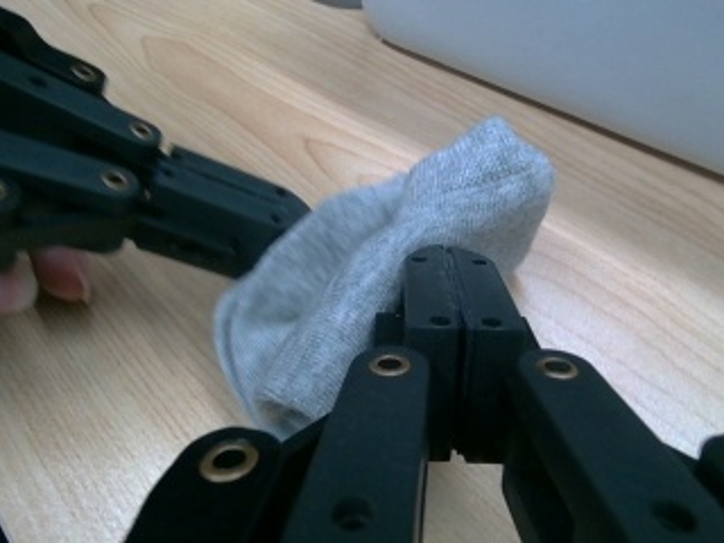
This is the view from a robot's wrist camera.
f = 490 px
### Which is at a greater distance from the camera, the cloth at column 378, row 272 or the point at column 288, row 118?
the point at column 288, row 118

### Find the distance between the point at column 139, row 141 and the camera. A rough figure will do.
0.12 metres

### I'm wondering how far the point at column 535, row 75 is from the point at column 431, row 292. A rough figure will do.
0.13 metres

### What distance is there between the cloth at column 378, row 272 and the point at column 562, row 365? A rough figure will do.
0.04 metres

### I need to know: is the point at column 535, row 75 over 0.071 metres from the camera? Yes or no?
yes

